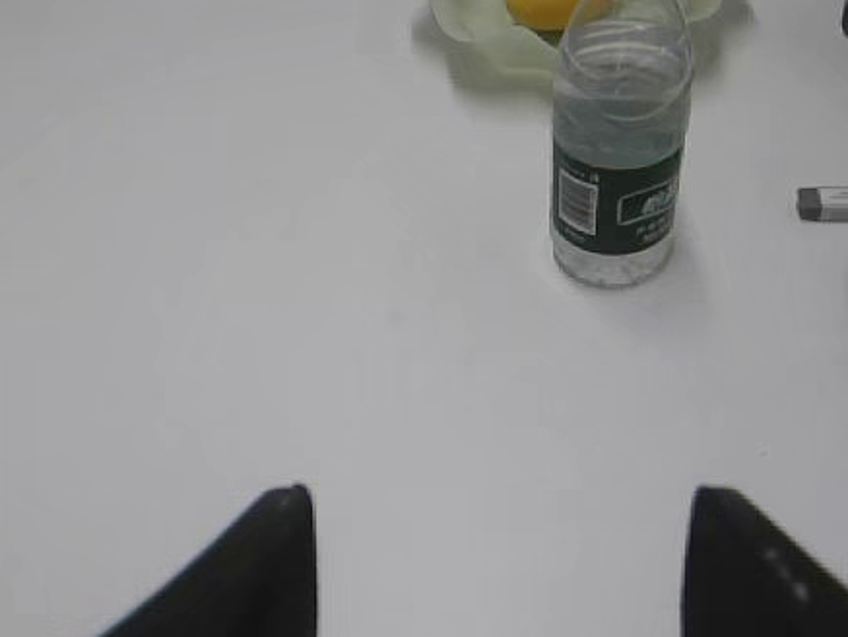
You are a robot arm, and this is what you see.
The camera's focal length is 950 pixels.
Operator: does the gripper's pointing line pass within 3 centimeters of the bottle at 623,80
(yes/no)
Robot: no
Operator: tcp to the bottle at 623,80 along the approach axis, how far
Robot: 10.9 inches
